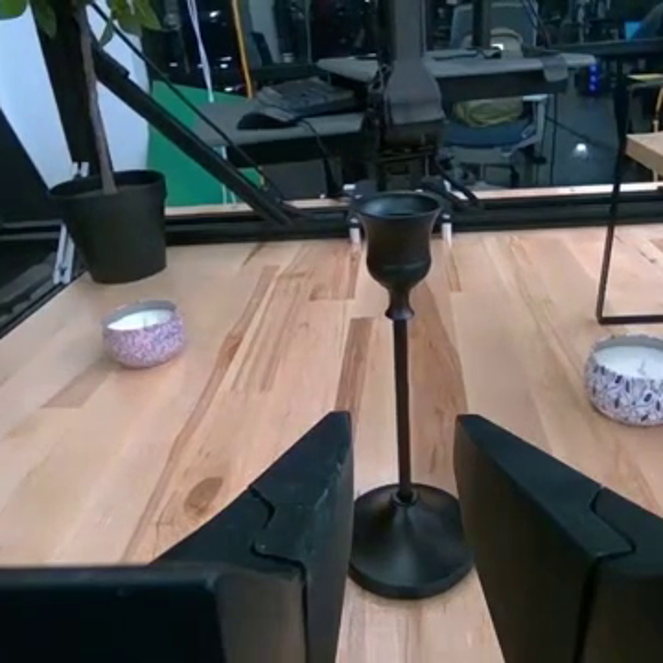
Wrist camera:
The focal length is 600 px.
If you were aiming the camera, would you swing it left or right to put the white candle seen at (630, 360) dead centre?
right
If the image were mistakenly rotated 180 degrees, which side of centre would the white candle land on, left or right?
left
